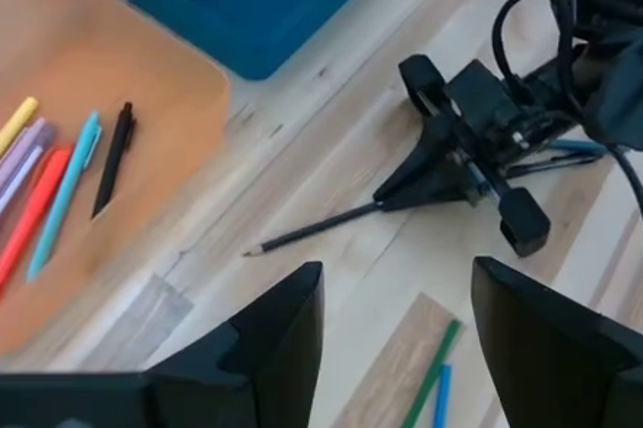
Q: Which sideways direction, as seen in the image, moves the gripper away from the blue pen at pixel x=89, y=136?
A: Right.
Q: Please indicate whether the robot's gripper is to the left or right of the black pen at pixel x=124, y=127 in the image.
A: Right.
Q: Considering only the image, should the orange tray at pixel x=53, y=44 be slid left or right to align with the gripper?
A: Right.
